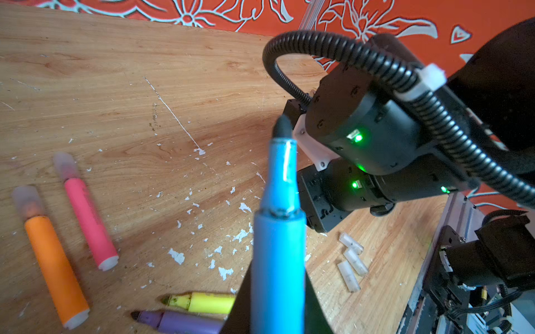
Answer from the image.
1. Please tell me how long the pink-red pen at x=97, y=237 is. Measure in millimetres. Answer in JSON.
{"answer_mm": 137}
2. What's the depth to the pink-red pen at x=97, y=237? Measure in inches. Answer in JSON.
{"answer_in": 7.2}
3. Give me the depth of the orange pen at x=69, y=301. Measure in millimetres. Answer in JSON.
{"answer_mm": 154}
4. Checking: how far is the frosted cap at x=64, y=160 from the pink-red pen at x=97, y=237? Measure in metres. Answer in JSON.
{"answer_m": 0.094}
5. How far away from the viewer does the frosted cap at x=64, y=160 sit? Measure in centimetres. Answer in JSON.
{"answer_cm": 20.6}
